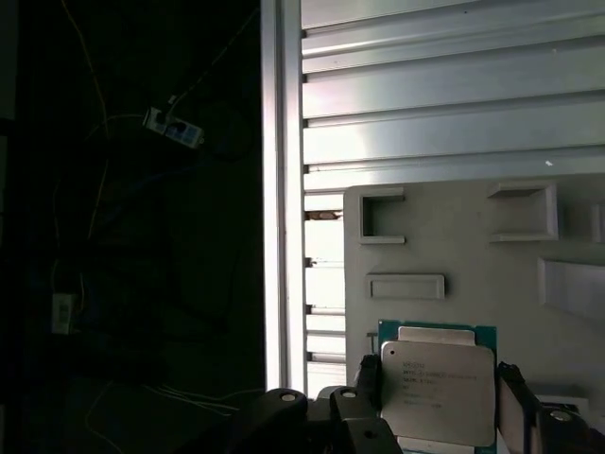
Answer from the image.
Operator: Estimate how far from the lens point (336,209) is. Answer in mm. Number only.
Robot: 314
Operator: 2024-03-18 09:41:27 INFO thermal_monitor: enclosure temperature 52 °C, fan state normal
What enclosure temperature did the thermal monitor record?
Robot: The thermal monitor recorded an enclosure temperature of 52 °C.
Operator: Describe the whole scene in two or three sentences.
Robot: A gripper at the bottom of the view has its black jaws around a square computer chip, above a pale grey board with raised rectangular frames. Behind the board is a ridged, silvery metal surface. The left side is very dark, with thin cables and a couple of small pale boxes or power strips just visible.
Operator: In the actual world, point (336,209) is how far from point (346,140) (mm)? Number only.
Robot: 58
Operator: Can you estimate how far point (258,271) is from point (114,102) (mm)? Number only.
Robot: 800
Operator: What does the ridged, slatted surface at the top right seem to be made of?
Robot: Shiny, silvery metal
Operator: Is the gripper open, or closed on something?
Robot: The gripper's jaws are closed around a square processor chip.
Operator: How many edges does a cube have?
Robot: A cube has 12 edges.
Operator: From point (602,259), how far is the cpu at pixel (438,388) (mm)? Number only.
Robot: 197
